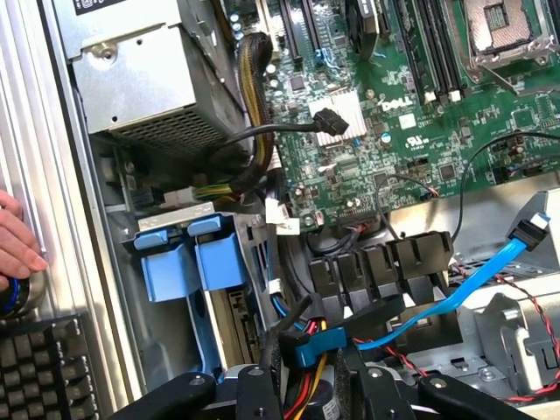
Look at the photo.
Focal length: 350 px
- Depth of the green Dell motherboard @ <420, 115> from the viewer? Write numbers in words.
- Thirty-one centimetres.
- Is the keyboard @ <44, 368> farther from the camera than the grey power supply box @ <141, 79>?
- Yes.
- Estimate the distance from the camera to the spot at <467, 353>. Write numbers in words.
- Twenty-three centimetres.
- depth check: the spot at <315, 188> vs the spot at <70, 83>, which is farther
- The spot at <315, 188>.
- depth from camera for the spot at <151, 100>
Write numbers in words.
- Eighteen centimetres.
